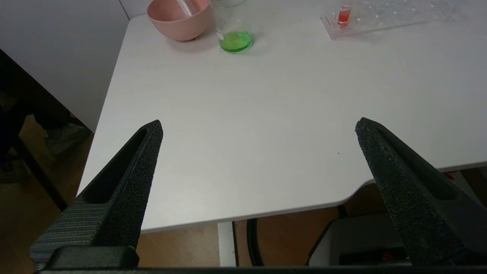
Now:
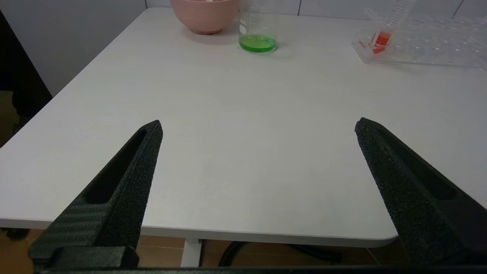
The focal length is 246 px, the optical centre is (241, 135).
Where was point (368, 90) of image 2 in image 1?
[335, 72]
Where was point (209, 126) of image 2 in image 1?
[212, 137]
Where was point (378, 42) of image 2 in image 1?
[340, 19]
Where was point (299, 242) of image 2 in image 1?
[288, 212]
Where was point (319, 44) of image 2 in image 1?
[290, 27]
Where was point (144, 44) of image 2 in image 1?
[140, 66]
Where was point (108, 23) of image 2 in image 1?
[97, 38]
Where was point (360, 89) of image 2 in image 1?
[328, 72]
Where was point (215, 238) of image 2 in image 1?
[234, 220]
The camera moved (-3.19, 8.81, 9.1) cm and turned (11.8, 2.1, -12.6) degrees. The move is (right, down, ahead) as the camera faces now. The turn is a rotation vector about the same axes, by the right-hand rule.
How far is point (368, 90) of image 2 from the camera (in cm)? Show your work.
Match in image 1: (335, 72)
Lens distortion: small
Without the rotation = (335, 72) rotated by (-11.8, -2.1, 12.6) degrees = (328, 144)
Shift in y = 144 - 90 = 54 px
Pixels from centre = 144 - 135 = 9 px
Depth = (focal length * move down - pixels from centre * move ahead) / shift = (246 * 8.81 - 9 * 9.1) / 54 = (2167.26 - 81.9) / 54 = 2085.36 / 54 = 38.6 cm
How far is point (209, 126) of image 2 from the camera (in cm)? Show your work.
Match in image 1: (212, 137)
Lens distortion: small
Without the rotation = (212, 137) rotated by (-11.8, -2.1, 12.6) degrees = (197, 181)
Shift in y = 181 - 126 = 55 px
Pixels from centre = 181 - 135 = 46 px
Depth = (focal length * move down - pixels from centre * move ahead) / shift = (246 * 8.81 - 46 * 9.1) / 55 = (2167.26 - 418.6) / 55 = 1748.66 / 55 = 31.8 cm
